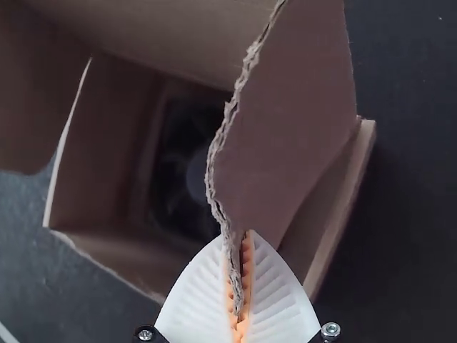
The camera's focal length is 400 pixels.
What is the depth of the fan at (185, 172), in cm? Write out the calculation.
Actual size: about 9.6 cm
Opposite edges: (184, 236), (188, 100)
Size in pixels = sqrt((188 - 184)^2 + (236 - 100)^2) = 136 px
Depth = focal length * actual size / size in pixels = 400 * 9.6 / 136 = 28.2 cm
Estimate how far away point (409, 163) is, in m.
0.238
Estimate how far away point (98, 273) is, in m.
0.327
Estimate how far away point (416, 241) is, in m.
0.235
